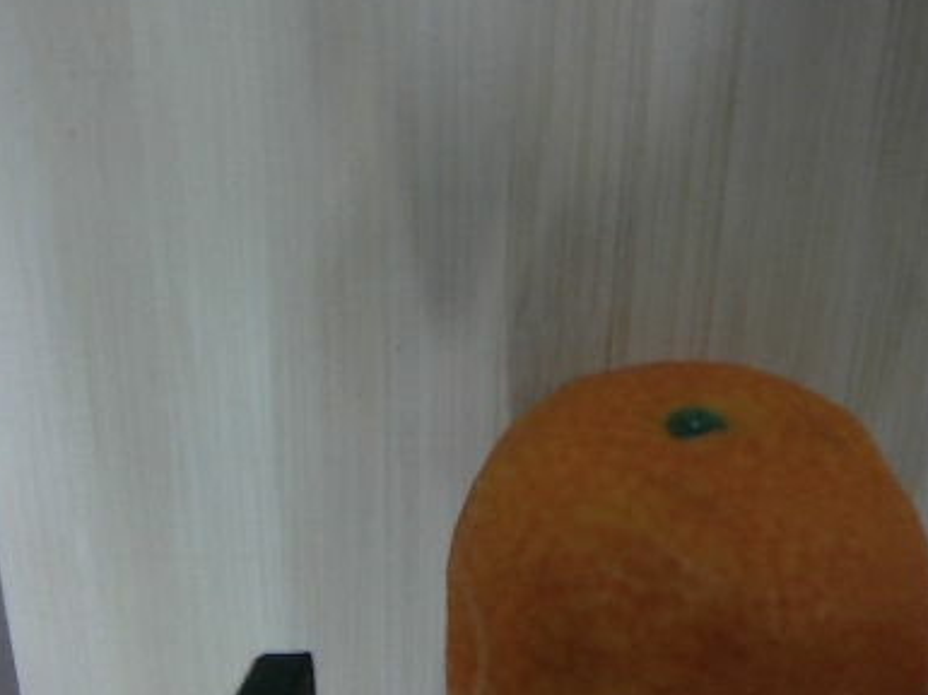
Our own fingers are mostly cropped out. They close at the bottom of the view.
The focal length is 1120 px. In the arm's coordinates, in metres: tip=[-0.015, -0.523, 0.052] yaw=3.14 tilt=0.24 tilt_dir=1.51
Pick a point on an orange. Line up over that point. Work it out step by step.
Orange: at (692, 616)
Spot straight below the gripper: (647, 683)
Offset right in the image ≈ 0.004 m
Offset up in the image ≈ 0.026 m
Image right, in the arm's axes = (cos(yaw), sin(yaw)) = (cos(3.14), sin(3.14)) = (-1.000, 0.002)
Image up, in the arm's axes = (-sin(yaw), cos(yaw)) = (-0.002, -1.000)
Move = offset right * image right + offset up * image up = 0.004 * (-1.000, 0.002) + 0.026 * (-0.002, -1.000) = (-0.004, -0.026) m
New position = tip + move = (-0.015, -0.523) + (-0.004, -0.026) = (-0.019, -0.549) m
Distance to move = sqrt((-0.004)^2 + (-0.026)^2) = 0.026 m
Lined up before the move (within 0.02 m)? 0.026 >= 0.02, so no
